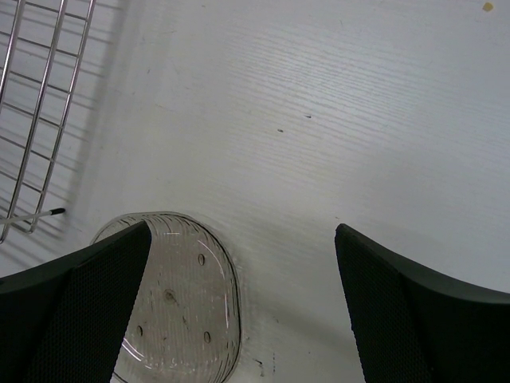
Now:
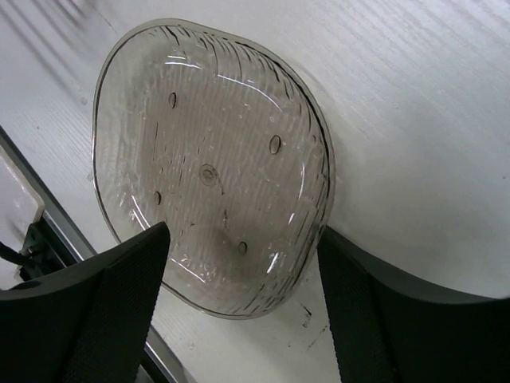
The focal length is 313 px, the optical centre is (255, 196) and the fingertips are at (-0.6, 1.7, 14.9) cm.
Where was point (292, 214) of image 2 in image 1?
[225, 298]
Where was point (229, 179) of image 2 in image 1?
[183, 293]
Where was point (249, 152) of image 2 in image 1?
[189, 270]
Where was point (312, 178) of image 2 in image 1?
[227, 269]
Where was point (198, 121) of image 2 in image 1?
[154, 265]
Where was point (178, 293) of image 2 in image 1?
out of view
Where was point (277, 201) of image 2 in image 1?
[215, 293]
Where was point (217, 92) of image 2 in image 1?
[160, 243]
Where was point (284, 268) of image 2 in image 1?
[234, 337]
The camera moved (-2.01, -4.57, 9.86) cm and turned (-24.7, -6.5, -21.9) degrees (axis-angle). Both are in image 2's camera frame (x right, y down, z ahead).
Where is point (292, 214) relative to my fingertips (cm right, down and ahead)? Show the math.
Same point in image 1: (225, 298)
Lens distortion: small
Without the rotation = (225, 298) rotated by (24.7, 6.5, 21.9) degrees = (252, 151)
Shift in y = 151 - 214 = -63 px
Pixels from centre = 151 - 196 = -45 px
Depth = (focal length * move down - pixels from centre * move ahead) / shift = (313 * (-4.57) - (-45) * 9.86) / (-63) = (-1430.41 - (-443.7)) / (-63) = -986.71 / (-63) = 15.7 cm
Right of the camera = (x - centre x) * depth / focal length = (292 - 255) * 15.7 / 313 = 1.9 cm
Down from the camera = (y - centre y) * depth / focal length = (214 - 196) * 15.7 / 313 = 0.9 cm
From the fingertips = (right, down, depth) - fingertips = (1.9, 0.9, 15.7) - (-0.6, 1.7, 14.9) = (2.5, -0.8, 0.8) cm
Between the fingers? maybe
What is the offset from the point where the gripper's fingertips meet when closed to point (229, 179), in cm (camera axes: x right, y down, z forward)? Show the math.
Same point in image 1: (183, 293)
Lens distortion: small
Without the rotation = (183, 293) rotated by (24.7, 6.5, 21.9) degrees = (216, 132)
Shift in y = 132 - 179 = -47 px
Pixels from centre = 132 - 196 = -64 px
Depth = (focal length * move down - pixels from centre * move ahead) / shift = (313 * (-4.57) - (-64) * 9.86) / (-47) = (-1430.41 - (-631.04)) / (-47) = -799.37 / (-47) = 17.0 cm
Right of the camera = (x - centre x) * depth / focal length = (229 - 255) * 17.0 / 313 = -1.4 cm
Down from the camera = (y - centre y) * depth / focal length = (179 - 196) * 17.0 / 313 = -0.9 cm
From the fingertips = (right, down, depth) - fingertips = (-1.4, -0.9, 17.0) - (-0.6, 1.7, 14.9) = (-0.8, -2.6, 2.1) cm
Between the fingers? no
